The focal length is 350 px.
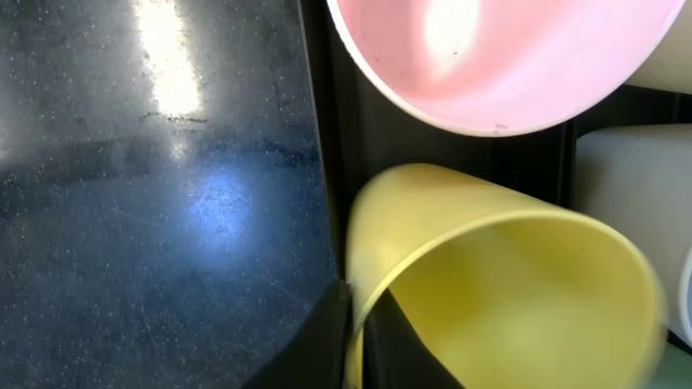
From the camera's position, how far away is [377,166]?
0.543ft

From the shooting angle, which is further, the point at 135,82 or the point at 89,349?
the point at 89,349

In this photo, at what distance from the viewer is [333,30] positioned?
0.504 feet

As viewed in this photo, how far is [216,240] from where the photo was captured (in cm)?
17.6

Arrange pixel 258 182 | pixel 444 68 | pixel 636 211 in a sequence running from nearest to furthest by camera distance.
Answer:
pixel 636 211, pixel 444 68, pixel 258 182

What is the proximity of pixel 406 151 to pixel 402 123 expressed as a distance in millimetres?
13

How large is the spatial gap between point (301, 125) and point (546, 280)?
0.117 m

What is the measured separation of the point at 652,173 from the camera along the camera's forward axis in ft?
0.387

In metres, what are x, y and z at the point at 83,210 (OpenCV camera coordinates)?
(-0.122, 0.007, 0.166)

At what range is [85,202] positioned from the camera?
16.6cm

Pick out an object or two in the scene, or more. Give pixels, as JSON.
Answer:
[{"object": "yellow cup", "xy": [508, 282]}, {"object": "pink cup", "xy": [508, 54]}]

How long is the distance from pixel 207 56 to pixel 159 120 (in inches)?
1.43

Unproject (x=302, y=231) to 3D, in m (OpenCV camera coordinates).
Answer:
(-0.018, 0.019, 0.179)

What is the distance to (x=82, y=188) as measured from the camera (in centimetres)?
16.4

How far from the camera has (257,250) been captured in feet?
0.589

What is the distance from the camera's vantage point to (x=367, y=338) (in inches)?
2.98

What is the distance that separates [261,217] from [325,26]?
0.309 feet

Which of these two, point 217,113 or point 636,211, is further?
point 217,113
